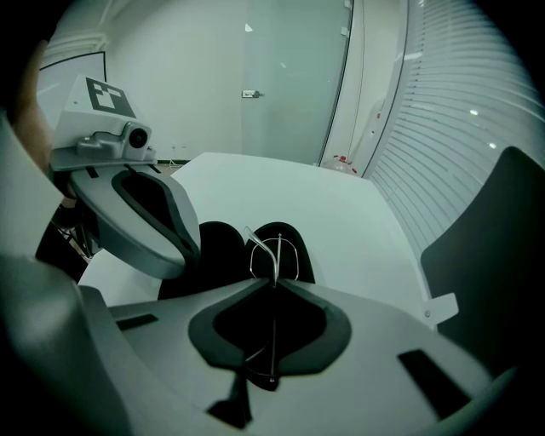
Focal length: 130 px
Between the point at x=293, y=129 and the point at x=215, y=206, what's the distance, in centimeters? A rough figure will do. 118 centimeters
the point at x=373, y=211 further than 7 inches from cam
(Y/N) Y
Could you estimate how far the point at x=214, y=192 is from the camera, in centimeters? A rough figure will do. 28 centimeters
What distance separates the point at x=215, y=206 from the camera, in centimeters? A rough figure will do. 25 centimeters
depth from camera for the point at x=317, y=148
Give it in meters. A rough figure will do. 1.14 meters
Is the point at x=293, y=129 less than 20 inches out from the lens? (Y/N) N
